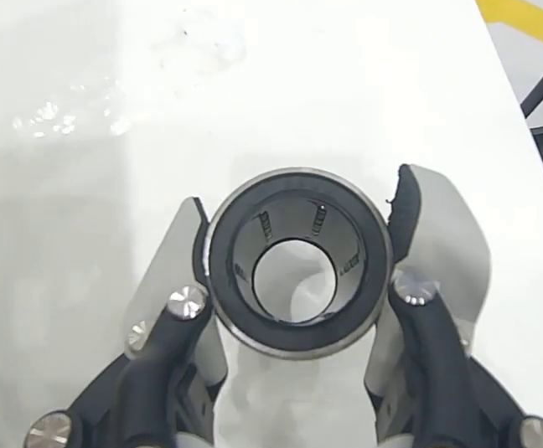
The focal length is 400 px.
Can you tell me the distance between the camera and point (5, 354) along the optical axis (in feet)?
0.65

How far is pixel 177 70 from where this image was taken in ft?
0.75

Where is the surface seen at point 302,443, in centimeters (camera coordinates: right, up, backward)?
(1.3, -9.6, -17.8)

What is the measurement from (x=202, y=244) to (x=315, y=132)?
0.12 metres

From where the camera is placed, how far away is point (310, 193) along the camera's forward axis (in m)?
0.11

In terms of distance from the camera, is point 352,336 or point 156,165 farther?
point 156,165

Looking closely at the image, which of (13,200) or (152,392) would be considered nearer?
(152,392)

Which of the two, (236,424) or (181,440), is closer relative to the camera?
(181,440)

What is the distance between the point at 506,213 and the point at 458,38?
0.11m

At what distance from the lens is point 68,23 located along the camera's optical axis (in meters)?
0.24

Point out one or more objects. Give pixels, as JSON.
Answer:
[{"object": "metal ring", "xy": [228, 273]}]

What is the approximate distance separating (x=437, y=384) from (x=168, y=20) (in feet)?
0.80

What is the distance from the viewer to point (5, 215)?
21.5 cm

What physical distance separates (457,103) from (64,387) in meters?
0.24

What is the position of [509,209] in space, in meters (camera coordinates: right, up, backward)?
(0.121, 0.007, -0.191)

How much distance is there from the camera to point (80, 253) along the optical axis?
0.678 ft

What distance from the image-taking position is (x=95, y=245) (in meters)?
0.21

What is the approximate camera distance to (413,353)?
0.08 metres
